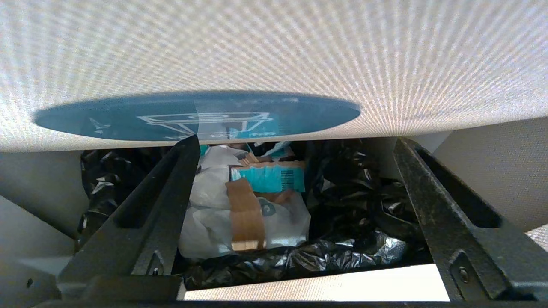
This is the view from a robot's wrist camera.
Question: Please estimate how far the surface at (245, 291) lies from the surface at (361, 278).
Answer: 0.07 m

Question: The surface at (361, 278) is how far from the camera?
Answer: 0.17 m

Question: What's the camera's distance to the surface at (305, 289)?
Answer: 0.17 m

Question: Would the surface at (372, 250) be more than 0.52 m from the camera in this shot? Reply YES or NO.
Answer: NO

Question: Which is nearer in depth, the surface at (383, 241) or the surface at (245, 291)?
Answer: The surface at (245, 291)

